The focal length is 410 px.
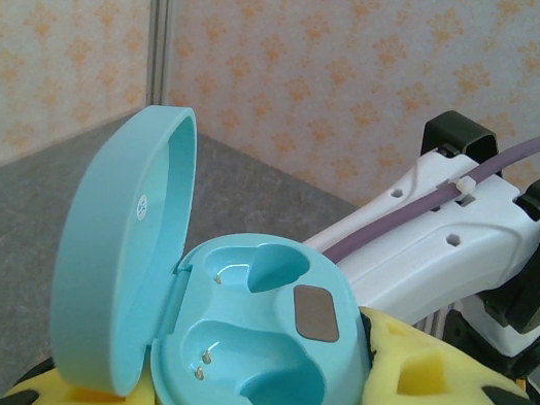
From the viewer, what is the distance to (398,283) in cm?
17.0

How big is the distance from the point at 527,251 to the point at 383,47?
0.597m

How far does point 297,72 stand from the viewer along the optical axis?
79.2 cm

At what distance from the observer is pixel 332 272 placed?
0.095 metres

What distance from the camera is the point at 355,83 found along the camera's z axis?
0.753 meters

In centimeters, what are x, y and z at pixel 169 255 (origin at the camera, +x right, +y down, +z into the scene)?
(-2.3, 1.2, 9.2)

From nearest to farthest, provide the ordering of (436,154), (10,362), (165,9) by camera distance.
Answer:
(436,154) < (10,362) < (165,9)

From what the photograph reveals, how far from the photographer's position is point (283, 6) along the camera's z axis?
0.742m

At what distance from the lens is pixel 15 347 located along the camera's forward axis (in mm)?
434

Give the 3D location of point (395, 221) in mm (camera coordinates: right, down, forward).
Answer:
(56, 8, 183)

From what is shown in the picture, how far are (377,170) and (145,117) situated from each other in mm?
781

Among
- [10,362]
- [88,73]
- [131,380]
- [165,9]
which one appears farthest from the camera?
[165,9]

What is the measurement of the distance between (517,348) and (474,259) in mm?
292

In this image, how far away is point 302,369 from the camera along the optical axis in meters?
0.071

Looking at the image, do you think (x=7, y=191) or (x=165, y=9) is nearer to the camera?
(x=7, y=191)

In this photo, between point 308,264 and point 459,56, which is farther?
point 459,56

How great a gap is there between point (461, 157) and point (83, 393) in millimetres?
196

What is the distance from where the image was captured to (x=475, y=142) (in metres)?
0.209

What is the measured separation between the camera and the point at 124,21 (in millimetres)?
786

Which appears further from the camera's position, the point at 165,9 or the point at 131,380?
the point at 165,9

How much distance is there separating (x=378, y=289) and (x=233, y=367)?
0.110 m

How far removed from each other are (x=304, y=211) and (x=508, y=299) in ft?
1.743

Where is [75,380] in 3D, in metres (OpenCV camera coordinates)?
(-0.027, 0.025, 0.056)
